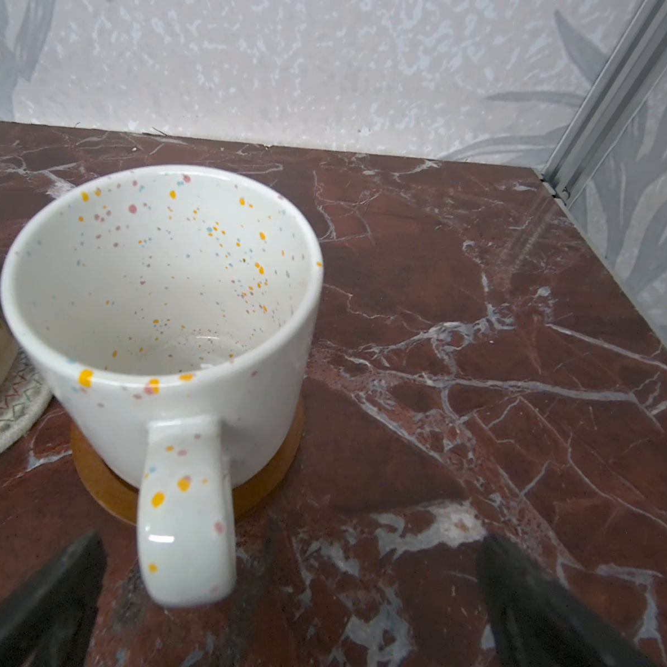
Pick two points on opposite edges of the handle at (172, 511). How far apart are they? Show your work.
Physical size: about 1.9 cm
Opposite edges: (137, 513), (232, 509)
Size in pixels = sqrt((232 - 137)^2 + (513 - 509)^2) = 95 px
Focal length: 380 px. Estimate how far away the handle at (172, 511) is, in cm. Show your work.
Depth = focal length * physical size / size in pixels = 380 * 1.9 / 95 = 7.6 cm
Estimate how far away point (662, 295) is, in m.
0.328
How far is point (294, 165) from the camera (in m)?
0.354
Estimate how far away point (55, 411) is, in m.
0.189
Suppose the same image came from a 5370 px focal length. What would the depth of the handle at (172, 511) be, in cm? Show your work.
Depth = focal length * physical size / size in pixels = 5370 * 1.9 / 95 = 107.4 cm
